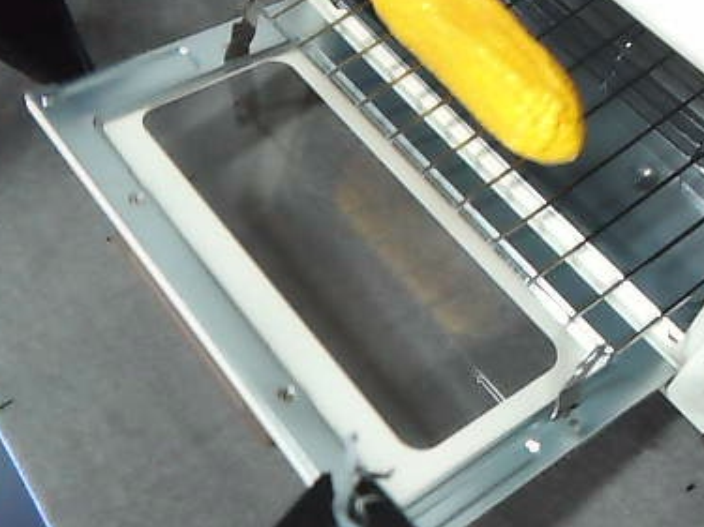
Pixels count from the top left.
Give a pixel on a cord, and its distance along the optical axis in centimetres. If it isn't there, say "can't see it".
can't see it

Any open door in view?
yep

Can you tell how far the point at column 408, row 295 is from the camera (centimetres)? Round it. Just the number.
43

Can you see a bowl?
nope

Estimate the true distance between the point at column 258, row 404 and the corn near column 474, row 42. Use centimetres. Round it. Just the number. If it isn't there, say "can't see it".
17

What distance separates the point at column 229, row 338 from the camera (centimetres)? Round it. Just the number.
33

